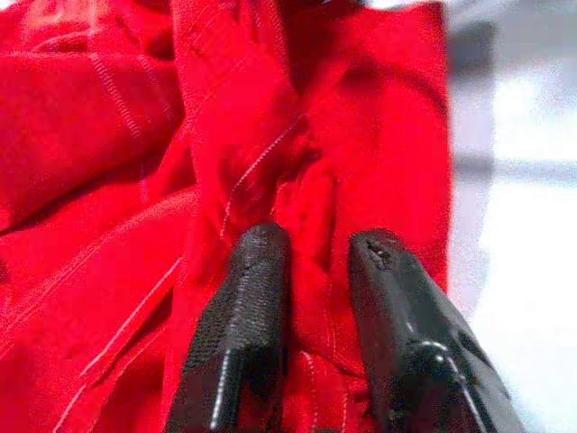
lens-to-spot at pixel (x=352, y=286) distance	3.5 in
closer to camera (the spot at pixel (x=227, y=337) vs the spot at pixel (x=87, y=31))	the spot at pixel (x=227, y=337)
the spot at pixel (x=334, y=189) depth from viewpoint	4.3 in
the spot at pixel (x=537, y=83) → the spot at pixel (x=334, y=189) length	3.1 in
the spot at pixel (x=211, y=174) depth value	3.9 in
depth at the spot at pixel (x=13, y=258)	4.6 in
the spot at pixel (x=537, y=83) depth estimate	4.7 in
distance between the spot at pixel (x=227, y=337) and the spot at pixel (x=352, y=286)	1.6 in
